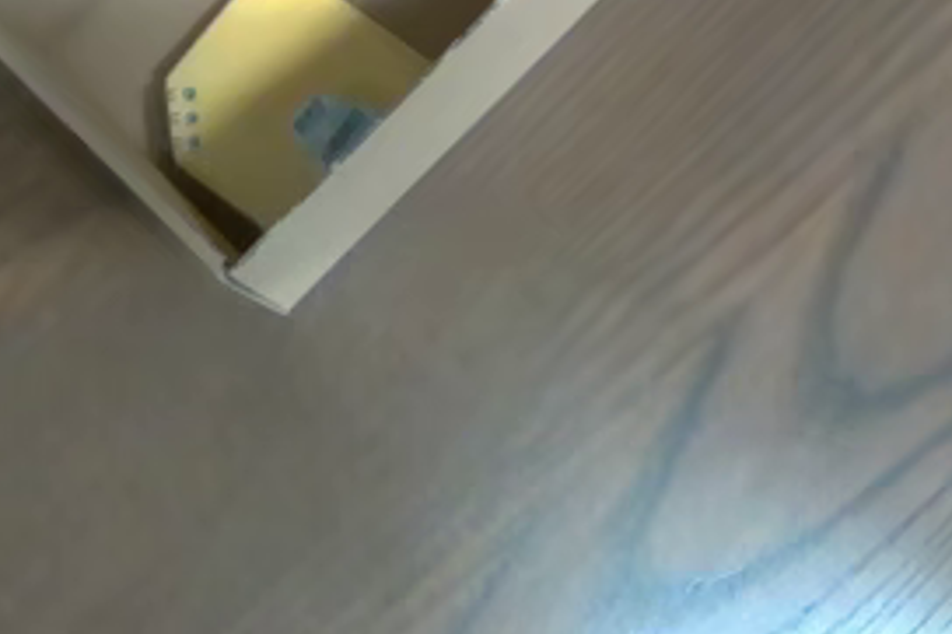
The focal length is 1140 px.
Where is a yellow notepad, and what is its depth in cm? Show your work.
Location: (292, 47)
Edges: (205, 184), (352, 5)
Size in pixels = √((352 - 205)² + (184 - 5)²) = 232 px
Physical size ≈ 7.9 cm
Distance from the camera = focal length · physical size / size in pixels = 1140 · 7.9 / 232 = 38.8 cm
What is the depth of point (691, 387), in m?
0.384
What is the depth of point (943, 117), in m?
0.386
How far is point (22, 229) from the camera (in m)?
0.403
